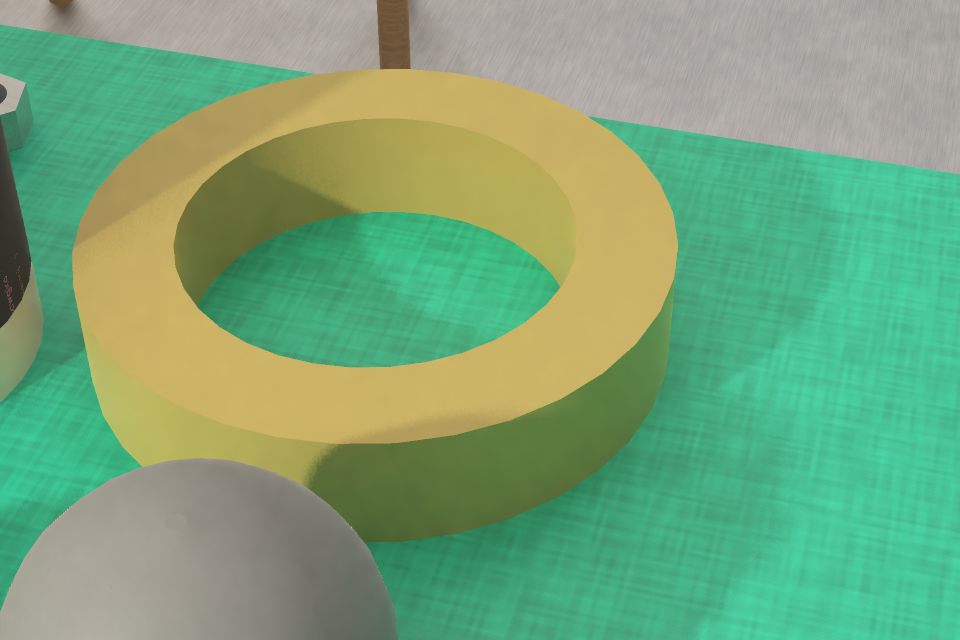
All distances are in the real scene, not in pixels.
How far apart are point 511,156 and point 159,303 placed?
80 millimetres

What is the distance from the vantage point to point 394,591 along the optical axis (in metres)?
0.295

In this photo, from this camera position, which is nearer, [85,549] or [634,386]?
[85,549]

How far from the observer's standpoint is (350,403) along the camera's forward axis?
0.967 feet

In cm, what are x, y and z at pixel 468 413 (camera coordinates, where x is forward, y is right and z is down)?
(29.3, -0.2, 1.6)

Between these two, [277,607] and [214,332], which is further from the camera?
[214,332]

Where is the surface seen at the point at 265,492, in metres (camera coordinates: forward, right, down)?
(0.239, -0.029, 0.024)

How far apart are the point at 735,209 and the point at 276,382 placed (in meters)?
0.122

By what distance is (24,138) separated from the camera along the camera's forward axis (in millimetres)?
394

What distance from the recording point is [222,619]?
223mm

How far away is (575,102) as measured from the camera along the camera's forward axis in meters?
1.799

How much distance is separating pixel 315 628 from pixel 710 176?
0.609ft

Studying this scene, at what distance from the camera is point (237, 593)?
22.5cm

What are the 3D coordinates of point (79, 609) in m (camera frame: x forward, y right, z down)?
(0.225, -0.051, 0.037)

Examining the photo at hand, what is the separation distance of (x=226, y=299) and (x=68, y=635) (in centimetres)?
13.6

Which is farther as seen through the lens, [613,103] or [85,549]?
[613,103]

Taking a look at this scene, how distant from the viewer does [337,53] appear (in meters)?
1.872

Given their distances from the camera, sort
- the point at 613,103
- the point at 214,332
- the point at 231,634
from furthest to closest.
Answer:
the point at 613,103 → the point at 214,332 → the point at 231,634

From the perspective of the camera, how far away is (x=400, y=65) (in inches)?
61.90

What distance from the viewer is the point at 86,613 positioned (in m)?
0.224

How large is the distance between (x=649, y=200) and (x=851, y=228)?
0.056 metres

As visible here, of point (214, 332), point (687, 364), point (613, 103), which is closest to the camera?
point (214, 332)

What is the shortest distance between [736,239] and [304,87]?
96 millimetres
